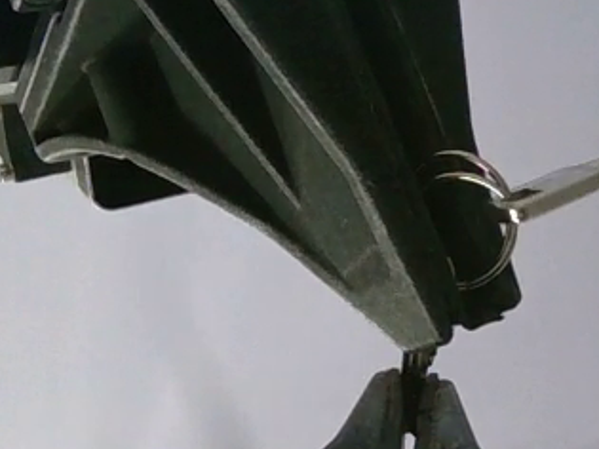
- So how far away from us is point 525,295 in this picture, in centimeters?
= 75.9
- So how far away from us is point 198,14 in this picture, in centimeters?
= 14.1
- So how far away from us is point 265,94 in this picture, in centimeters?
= 14.0
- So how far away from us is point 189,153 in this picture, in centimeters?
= 16.4
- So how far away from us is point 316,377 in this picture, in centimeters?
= 77.7
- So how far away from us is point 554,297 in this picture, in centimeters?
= 74.9
